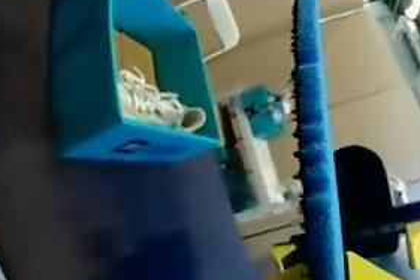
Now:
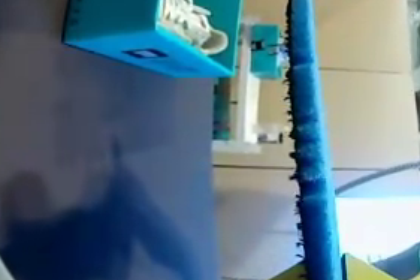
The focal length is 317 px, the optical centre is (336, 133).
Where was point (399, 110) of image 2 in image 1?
[410, 122]
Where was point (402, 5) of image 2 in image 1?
[374, 22]
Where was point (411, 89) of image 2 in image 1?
[415, 97]
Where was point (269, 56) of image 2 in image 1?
[266, 116]
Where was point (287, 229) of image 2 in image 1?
hidden
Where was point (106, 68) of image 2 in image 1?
[103, 170]
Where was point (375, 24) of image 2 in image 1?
[356, 50]
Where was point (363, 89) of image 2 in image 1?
[368, 114]
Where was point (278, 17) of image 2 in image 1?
[265, 78]
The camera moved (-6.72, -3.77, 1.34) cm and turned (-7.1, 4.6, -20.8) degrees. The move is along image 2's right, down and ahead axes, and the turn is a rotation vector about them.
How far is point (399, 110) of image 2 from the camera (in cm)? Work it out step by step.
In image 1: (410, 122)
Lens distortion: small
With the camera's turn undone = (410, 122) rotated by (7.1, -4.6, 20.8) degrees = (391, 106)
Shift in x = 391 − 399 = -8 px, too small to triangulate
Estimated depth ≈ 242.6 cm
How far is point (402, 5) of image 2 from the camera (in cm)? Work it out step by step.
In image 1: (374, 22)
Lens distortion: too large to triangulate
Estimated depth ≈ 264.0 cm
